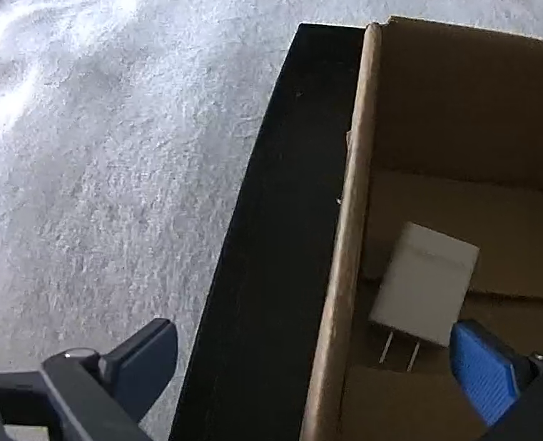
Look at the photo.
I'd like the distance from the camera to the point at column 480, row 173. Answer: About 26.7 centimeters
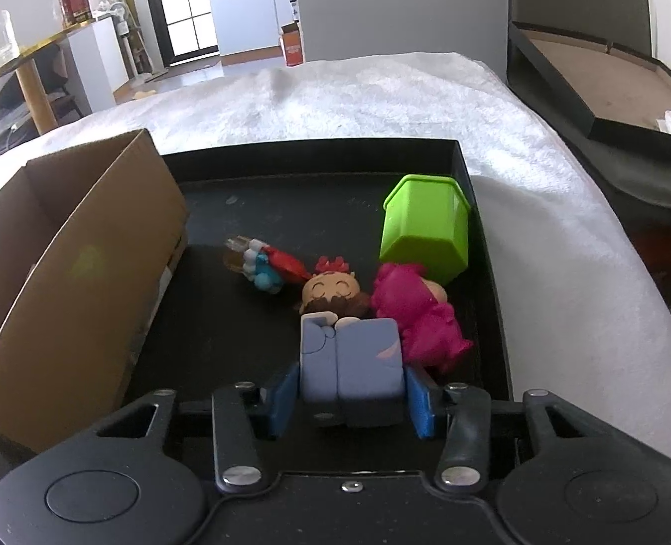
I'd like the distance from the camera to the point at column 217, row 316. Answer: About 22.7 centimeters
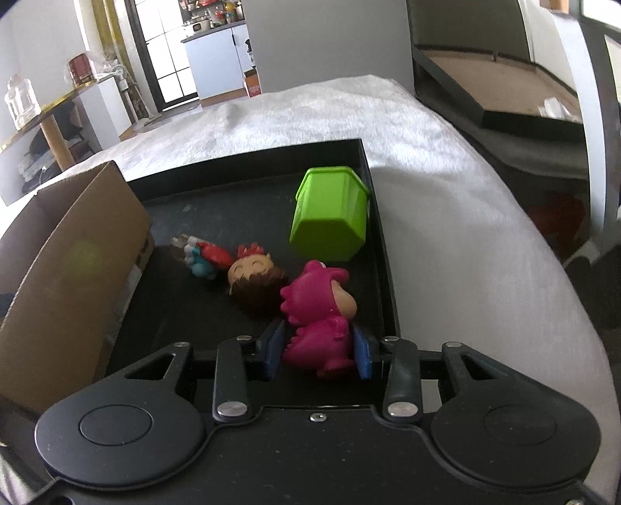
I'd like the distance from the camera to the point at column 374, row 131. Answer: About 36.1 centimeters
